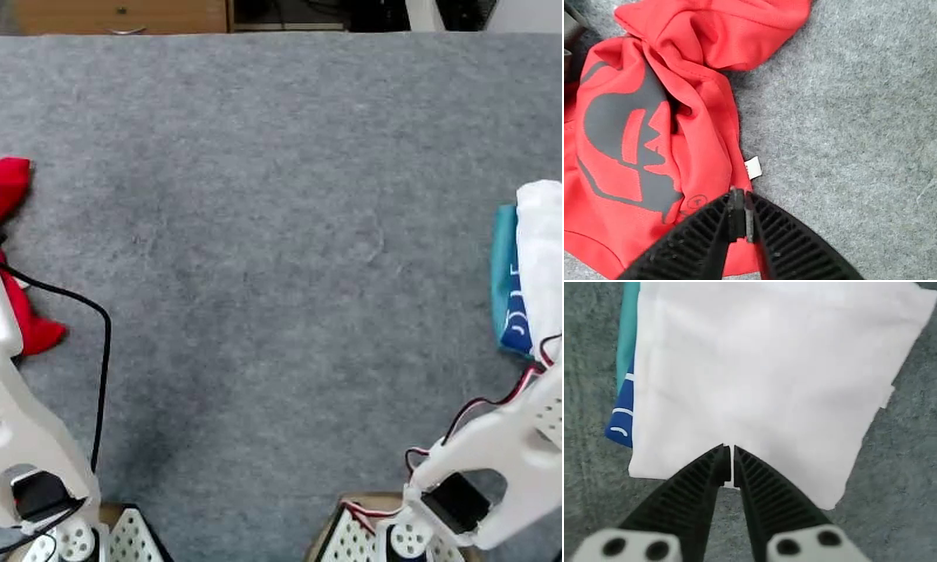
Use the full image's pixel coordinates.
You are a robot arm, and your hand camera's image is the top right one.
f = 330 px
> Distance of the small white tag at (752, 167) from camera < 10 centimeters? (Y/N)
N
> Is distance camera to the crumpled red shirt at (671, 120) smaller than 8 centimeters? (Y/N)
N
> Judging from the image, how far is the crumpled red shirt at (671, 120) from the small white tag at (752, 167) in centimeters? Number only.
7.0
